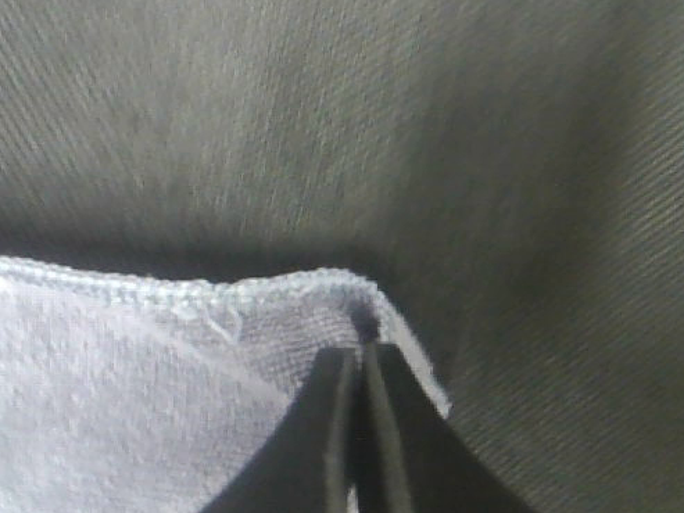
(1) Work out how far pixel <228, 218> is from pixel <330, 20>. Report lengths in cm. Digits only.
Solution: 4.8
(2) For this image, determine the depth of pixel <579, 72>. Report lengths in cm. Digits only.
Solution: 15.5
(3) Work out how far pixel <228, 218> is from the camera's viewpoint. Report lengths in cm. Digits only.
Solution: 14.9
